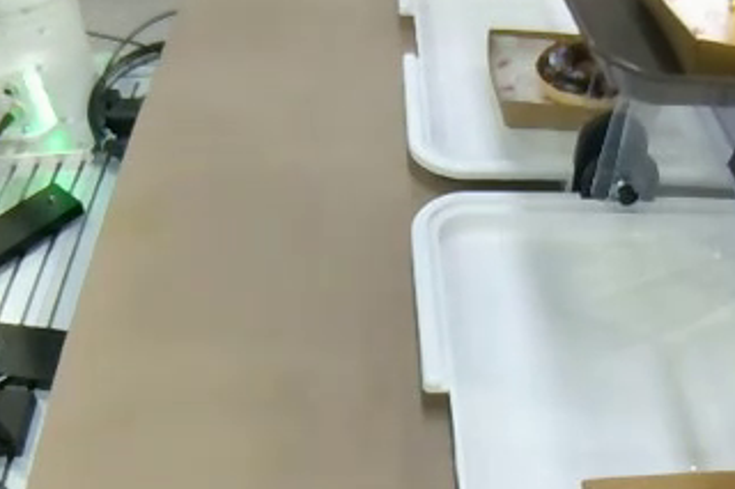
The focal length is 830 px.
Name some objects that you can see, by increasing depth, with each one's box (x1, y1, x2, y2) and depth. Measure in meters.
chocolate donut: [535, 41, 616, 103], 0.719 m
brown cardboard box: [487, 30, 613, 131], 0.749 m

